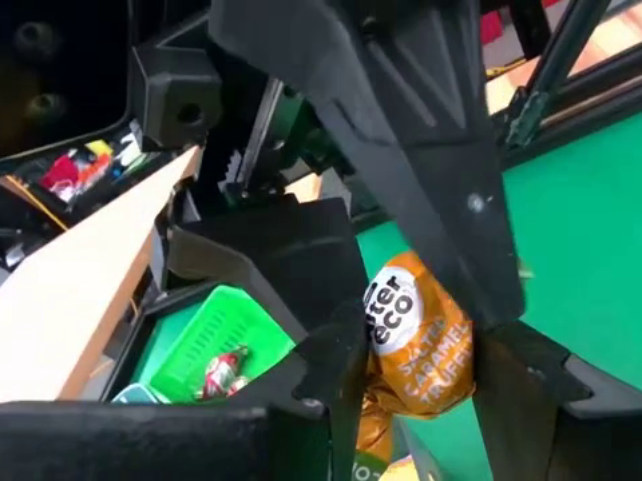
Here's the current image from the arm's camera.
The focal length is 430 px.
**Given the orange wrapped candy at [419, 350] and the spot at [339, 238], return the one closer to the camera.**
The orange wrapped candy at [419, 350].

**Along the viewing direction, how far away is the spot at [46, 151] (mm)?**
About 118 mm.

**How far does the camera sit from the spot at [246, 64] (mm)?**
About 114 mm.

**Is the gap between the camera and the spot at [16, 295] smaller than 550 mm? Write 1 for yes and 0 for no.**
0

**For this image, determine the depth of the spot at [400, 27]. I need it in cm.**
About 8.7 cm.

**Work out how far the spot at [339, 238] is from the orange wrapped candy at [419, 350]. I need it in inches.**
About 2.6 in.

